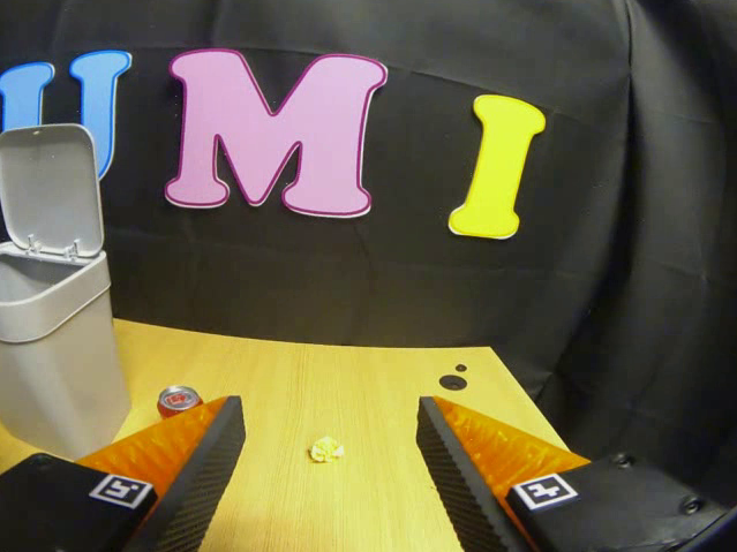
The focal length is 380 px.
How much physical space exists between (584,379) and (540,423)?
36.7 cm

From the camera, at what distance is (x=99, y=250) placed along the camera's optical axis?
39.5 cm

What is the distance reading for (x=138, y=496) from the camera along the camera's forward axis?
0.061m

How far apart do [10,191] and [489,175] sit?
2.709 ft

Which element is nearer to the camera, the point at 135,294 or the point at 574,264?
the point at 135,294

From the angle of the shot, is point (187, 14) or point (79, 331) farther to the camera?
point (187, 14)

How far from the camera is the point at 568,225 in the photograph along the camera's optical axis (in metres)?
0.765

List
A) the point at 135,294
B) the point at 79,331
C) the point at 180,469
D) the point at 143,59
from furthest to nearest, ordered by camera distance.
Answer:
the point at 135,294 > the point at 143,59 > the point at 79,331 > the point at 180,469

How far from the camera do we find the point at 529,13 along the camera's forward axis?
519mm

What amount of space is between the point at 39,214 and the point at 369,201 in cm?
54.8

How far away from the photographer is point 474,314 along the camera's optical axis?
0.831 meters

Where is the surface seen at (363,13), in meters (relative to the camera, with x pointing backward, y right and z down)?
(-0.480, 0.011, -0.504)

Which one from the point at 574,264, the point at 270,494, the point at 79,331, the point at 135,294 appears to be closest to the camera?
the point at 79,331

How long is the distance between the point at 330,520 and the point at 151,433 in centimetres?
40.1

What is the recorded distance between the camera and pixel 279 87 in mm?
515

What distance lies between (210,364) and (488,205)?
0.655 meters

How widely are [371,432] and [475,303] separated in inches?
16.18

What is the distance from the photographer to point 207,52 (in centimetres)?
45.9

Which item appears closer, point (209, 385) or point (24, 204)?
point (24, 204)

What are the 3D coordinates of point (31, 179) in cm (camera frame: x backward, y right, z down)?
(-32.7, -45.3, -13.9)

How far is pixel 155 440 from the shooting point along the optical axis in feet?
0.331

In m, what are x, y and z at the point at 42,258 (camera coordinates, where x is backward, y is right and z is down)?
(-0.369, -0.455, -0.015)

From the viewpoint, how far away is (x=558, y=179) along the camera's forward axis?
27.75 inches
